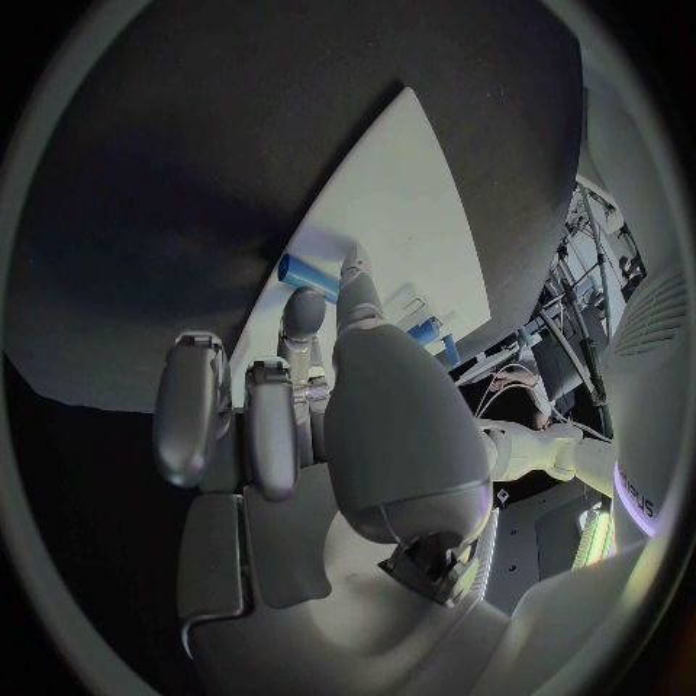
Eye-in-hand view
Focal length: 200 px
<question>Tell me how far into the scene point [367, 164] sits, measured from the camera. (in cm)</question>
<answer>7.9</answer>
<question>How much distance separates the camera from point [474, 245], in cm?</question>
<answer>14.7</answer>
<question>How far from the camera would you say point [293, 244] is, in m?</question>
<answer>0.105</answer>
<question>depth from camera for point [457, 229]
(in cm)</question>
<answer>12.7</answer>
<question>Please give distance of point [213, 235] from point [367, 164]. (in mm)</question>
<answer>87</answer>
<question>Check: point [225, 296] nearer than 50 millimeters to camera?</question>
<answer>No</answer>
